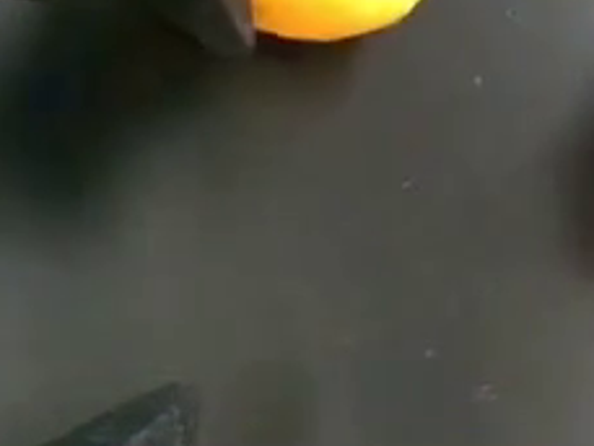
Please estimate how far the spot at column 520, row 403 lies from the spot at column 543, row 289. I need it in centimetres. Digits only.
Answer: 3.4
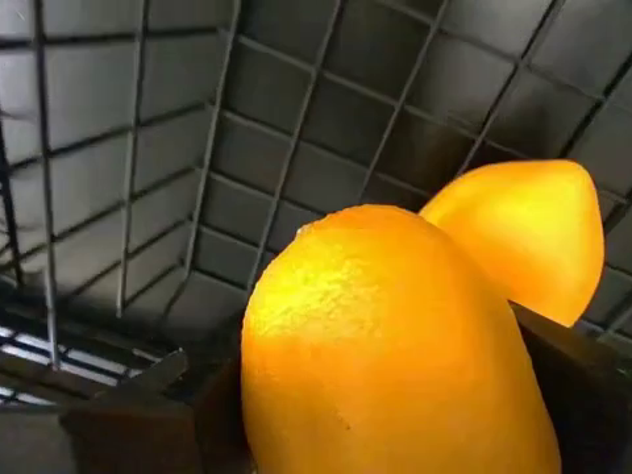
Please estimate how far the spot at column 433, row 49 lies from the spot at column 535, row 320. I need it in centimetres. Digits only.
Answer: 8.3
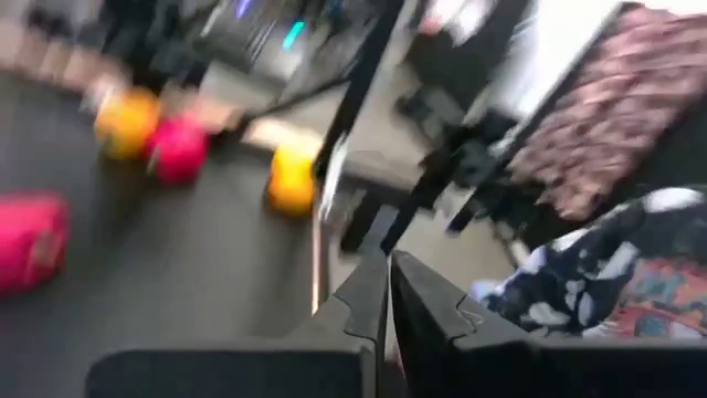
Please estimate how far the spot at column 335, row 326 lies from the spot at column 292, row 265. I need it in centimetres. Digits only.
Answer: 47.2
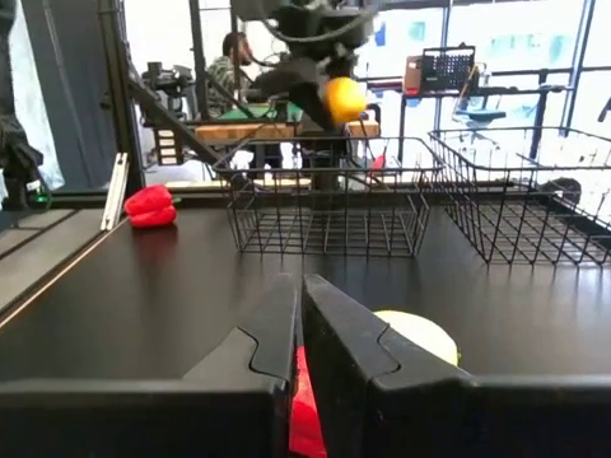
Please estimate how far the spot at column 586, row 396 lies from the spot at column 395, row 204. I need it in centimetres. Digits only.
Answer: 72.7
